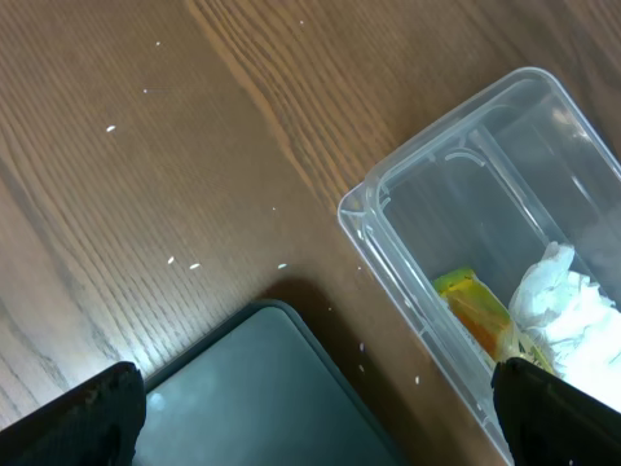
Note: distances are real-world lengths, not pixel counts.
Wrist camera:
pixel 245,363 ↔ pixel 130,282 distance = 0.106 m.
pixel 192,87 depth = 0.334 m.
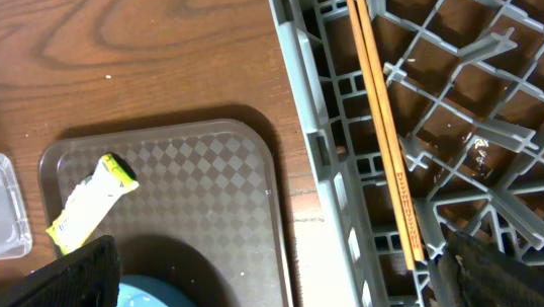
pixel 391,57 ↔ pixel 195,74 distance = 0.183 m.
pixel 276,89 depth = 0.299 m.
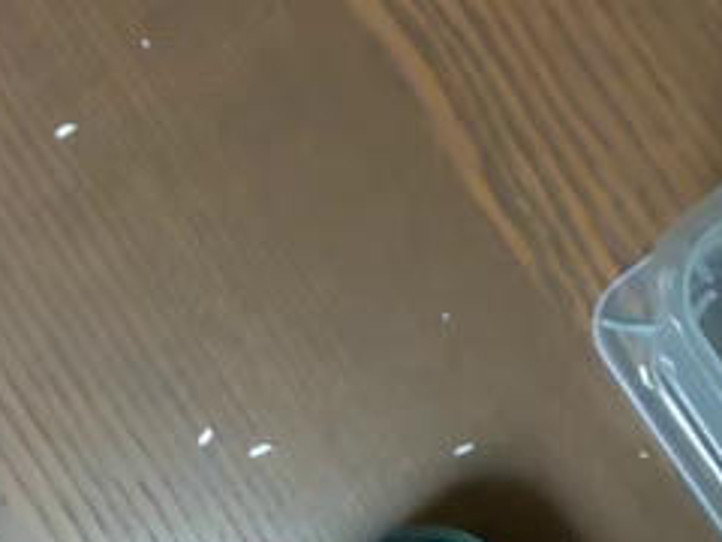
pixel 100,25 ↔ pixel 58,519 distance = 0.166 m.
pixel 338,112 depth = 0.347 m.
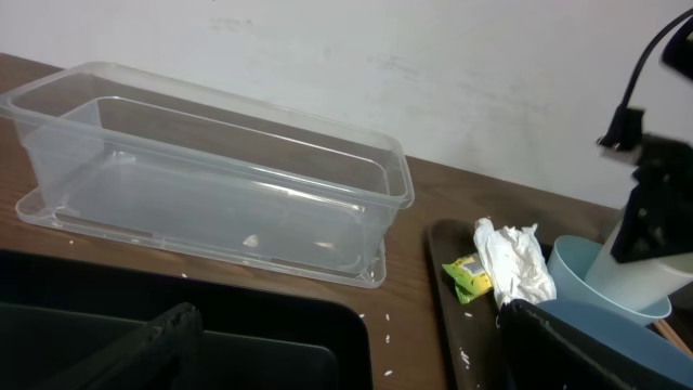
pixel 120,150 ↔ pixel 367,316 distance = 0.236 m.
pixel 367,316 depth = 0.304 m.
